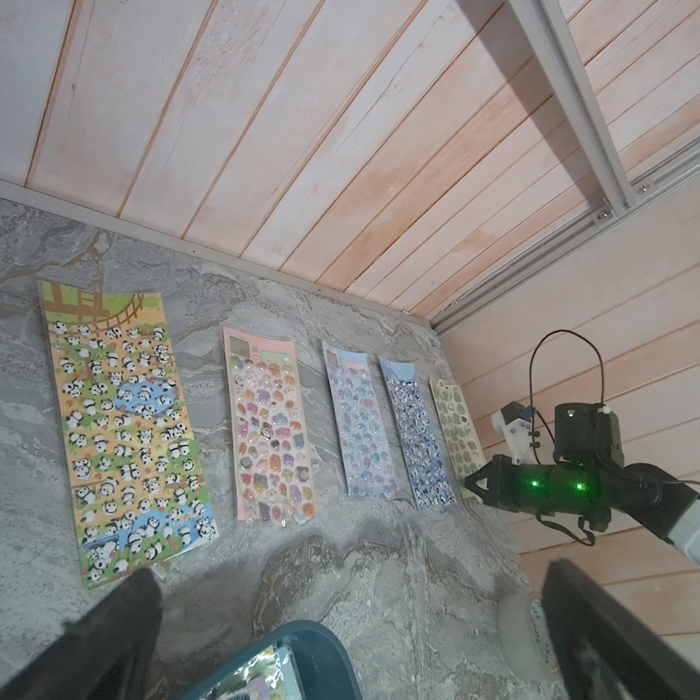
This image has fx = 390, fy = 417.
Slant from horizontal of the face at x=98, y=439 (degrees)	7
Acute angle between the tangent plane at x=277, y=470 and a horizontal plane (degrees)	2
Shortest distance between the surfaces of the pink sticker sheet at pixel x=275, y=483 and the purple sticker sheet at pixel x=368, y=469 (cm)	6
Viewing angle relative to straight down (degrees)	54
